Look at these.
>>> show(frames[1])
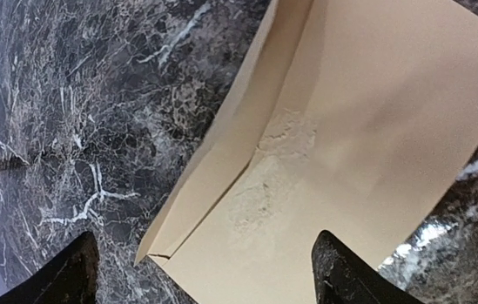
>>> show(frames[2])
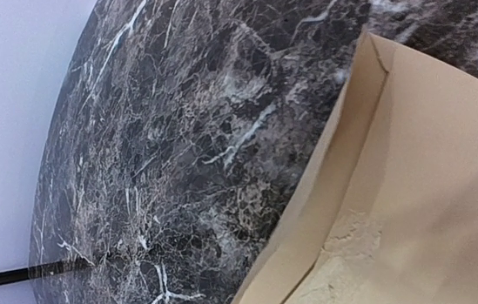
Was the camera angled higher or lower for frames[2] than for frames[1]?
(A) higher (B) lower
A
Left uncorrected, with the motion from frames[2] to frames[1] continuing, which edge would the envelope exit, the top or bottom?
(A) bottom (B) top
B
